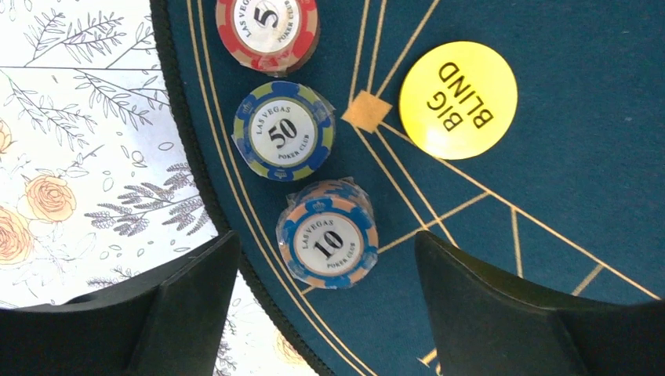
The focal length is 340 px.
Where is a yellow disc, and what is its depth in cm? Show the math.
Position in the image: (458, 95)
Endpoints: (399, 100), (517, 100)
Size in pixels = 517 - 399 = 118 px
True size ≈ 5.1 cm
Distance = focal length · true size / size in pixels = 340 · 5.1 / 118 = 14.7 cm
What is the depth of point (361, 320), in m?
0.185
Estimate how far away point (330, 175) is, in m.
0.164
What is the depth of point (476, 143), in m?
0.151
